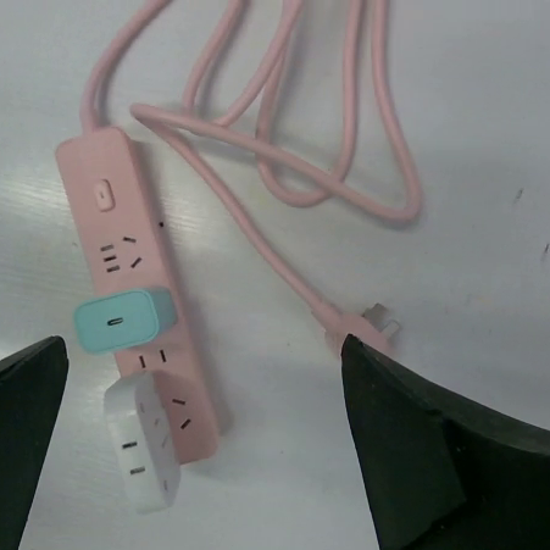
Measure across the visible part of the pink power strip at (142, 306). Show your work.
Actual size: about 19.9 cm
Endpoints: (91, 133), (189, 461)
Size in the image = sqrt((189 - 91)^2 + (461 - 133)^2) = 342 px
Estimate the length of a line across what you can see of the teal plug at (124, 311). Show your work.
Actual size: about 2.8 cm
Endpoints: (119, 292), (133, 347)
Size in the image = sqrt((133 - 119)^2 + (347 - 292)^2) = 57 px
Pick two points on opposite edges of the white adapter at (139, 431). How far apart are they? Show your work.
Actual size: about 6.6 cm
Endpoints: (124, 377), (162, 509)
Size in the image = sqrt((162 - 124)^2 + (509 - 377)^2) = 137 px
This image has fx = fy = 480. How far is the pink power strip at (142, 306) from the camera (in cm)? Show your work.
Distance = focal length * actual size / size in the image = 480 * 19.9 / 342 = 27.9 cm
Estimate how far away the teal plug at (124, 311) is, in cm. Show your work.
Distance = focal length * actual size / size in the image = 480 * 2.8 / 57 = 23.6 cm
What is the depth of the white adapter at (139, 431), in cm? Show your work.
Distance = focal length * actual size / size in the image = 480 * 6.6 / 137 = 23.1 cm
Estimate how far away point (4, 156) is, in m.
0.310
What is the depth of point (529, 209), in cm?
27.9
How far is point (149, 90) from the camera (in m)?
0.298
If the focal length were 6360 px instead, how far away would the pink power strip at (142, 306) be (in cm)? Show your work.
Distance = focal length * actual size / size in the image = 6360 * 19.9 / 342 = 370.1 cm
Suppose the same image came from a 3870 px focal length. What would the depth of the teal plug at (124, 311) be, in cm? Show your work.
Distance = focal length * actual size / size in the image = 3870 * 2.8 / 57 = 190.1 cm
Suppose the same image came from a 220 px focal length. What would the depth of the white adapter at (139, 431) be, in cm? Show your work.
Distance = focal length * actual size / size in the image = 220 * 6.6 / 137 = 10.6 cm
